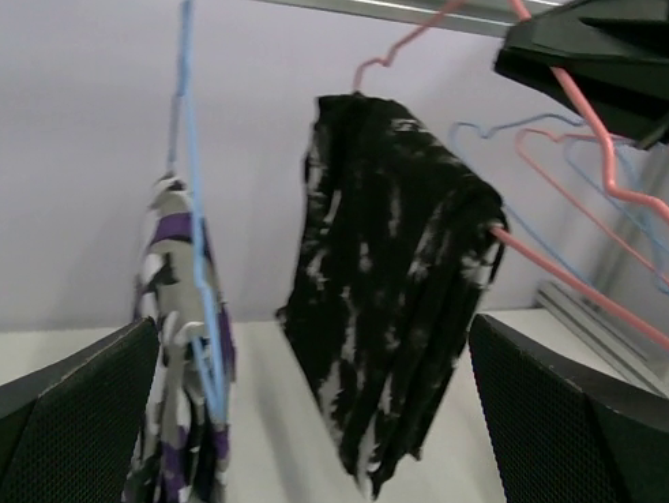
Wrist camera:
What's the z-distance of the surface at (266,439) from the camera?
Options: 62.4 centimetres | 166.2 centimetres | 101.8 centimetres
62.4 centimetres
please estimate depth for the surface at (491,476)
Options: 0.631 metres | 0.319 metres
0.631 metres
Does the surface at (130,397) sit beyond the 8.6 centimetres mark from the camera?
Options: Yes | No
Yes
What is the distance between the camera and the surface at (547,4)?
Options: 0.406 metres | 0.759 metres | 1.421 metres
0.406 metres
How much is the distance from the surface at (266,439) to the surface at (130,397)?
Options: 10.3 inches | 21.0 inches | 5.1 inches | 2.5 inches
21.0 inches
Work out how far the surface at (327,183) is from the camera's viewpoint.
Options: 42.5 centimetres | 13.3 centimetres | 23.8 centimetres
42.5 centimetres
